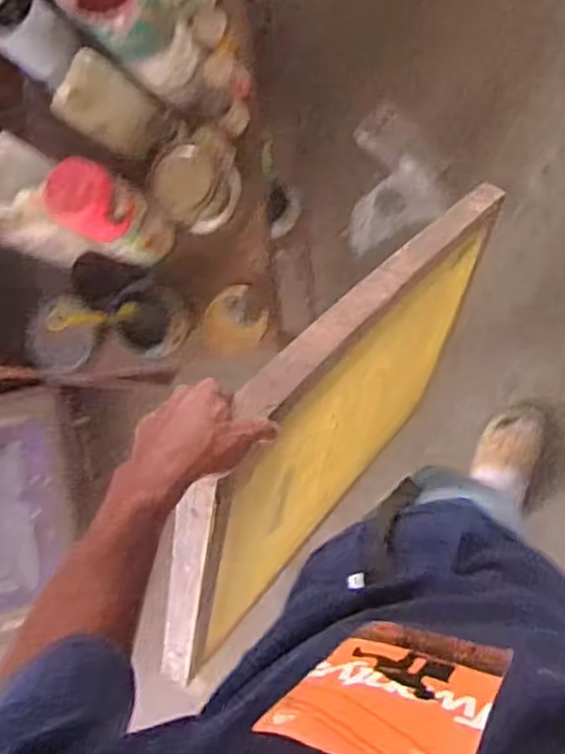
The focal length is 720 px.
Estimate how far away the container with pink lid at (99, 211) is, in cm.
106.9
